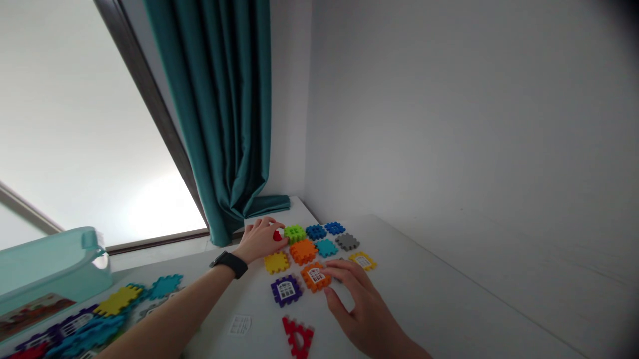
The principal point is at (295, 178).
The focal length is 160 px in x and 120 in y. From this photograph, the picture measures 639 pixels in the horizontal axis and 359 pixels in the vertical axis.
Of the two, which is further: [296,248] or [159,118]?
[159,118]

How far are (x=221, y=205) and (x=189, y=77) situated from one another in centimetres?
77.7

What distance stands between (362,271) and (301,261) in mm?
181

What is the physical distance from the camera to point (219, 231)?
1.028 m

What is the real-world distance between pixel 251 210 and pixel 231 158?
46.8 centimetres

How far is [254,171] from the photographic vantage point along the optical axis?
3.099 ft

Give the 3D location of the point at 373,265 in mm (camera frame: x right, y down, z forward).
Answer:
(188, 277, 375)

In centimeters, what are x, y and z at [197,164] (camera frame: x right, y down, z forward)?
(-44.1, -8.8, 70.3)

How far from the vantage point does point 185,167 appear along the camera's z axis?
84.9cm

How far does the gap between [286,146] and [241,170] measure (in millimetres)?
392

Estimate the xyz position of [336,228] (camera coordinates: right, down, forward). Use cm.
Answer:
(13.1, 21.0, 50.1)

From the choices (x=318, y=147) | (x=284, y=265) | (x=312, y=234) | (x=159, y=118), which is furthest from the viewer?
(x=318, y=147)

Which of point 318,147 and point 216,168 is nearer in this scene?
point 216,168

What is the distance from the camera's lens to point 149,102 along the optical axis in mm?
640

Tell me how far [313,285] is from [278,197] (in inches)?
33.75

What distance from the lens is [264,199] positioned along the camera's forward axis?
113.9cm

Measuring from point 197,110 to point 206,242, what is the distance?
132.0cm

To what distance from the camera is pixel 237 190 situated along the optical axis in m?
0.827

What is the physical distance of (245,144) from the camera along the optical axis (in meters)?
0.697

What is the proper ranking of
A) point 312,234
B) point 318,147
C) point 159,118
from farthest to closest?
point 318,147
point 159,118
point 312,234

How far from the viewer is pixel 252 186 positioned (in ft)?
3.397

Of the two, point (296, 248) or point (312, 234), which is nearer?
point (296, 248)

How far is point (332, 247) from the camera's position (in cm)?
42.1
